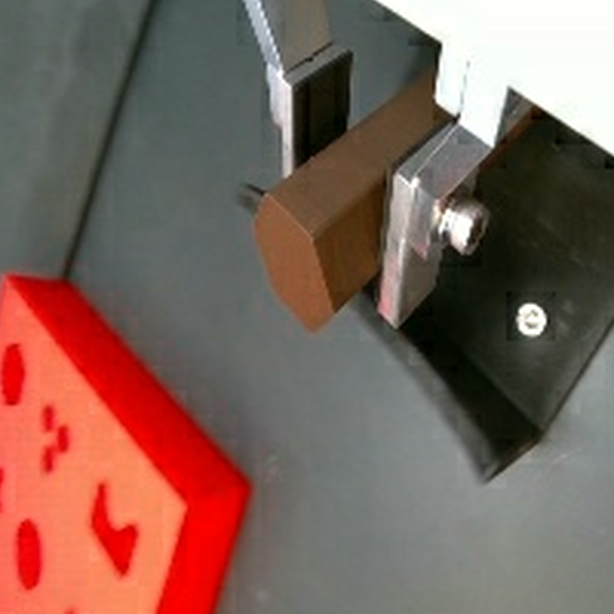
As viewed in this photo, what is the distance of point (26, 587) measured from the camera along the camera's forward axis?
12.85 inches

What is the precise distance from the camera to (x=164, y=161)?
338mm

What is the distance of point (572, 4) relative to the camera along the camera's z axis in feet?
0.217

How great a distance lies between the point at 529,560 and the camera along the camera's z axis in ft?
0.616

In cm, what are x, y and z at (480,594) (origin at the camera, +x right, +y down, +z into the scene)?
(7.5, 9.3, 19.8)

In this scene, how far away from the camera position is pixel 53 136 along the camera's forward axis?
1.204 ft

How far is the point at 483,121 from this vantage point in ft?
0.335

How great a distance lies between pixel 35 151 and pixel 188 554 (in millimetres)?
260

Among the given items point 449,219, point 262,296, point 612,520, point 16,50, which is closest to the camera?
point 449,219

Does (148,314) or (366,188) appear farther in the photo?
(148,314)

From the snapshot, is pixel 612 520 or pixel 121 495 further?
pixel 121 495

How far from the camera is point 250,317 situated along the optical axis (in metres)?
0.284

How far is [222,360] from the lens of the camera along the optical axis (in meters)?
0.296

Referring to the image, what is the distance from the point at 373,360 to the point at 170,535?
122 mm

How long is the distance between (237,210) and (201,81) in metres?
0.076

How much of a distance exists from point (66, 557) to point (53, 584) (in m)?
0.021

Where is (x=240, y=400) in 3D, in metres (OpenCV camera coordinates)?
(-0.039, 0.042, 0.285)

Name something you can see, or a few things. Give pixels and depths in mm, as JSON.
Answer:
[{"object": "peg", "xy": [336, 219], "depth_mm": 119}]
